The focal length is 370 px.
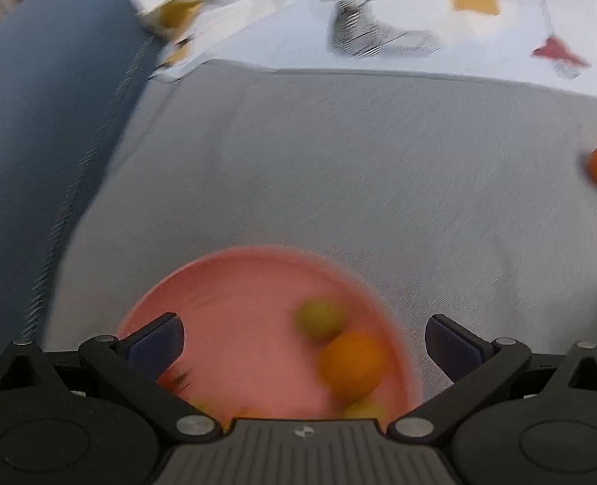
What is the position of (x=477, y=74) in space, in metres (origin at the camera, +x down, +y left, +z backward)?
(-0.167, -0.179, -0.315)

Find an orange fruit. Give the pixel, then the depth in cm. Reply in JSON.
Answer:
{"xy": [352, 366], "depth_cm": 19.4}

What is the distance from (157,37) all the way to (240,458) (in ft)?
1.587

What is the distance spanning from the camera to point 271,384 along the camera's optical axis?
0.724ft

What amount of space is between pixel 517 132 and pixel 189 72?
0.341 meters

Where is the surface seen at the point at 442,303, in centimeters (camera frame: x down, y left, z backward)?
(4.1, -9.5, -23.3)

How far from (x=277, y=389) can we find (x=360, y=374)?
5.7cm

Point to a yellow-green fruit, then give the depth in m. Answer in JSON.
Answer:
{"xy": [319, 317], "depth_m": 0.221}

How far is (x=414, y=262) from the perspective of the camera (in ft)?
0.822

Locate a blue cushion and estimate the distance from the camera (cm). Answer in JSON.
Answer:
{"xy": [16, 131], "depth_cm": 22.3}

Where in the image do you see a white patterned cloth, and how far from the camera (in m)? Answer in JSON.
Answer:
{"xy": [416, 7], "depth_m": 0.361}

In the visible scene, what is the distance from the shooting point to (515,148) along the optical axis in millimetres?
274

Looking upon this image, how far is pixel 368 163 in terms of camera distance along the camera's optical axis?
0.957ft

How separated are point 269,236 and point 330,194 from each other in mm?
57

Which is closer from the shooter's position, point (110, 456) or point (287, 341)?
point (110, 456)

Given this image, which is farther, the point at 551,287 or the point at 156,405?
the point at 551,287

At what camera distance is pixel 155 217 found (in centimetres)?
28.6

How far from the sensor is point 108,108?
32.8 cm

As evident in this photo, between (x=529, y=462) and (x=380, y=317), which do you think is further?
(x=380, y=317)

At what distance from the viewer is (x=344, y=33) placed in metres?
0.362

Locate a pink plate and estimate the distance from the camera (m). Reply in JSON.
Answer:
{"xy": [238, 287], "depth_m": 0.246}

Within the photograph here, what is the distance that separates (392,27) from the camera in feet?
1.175
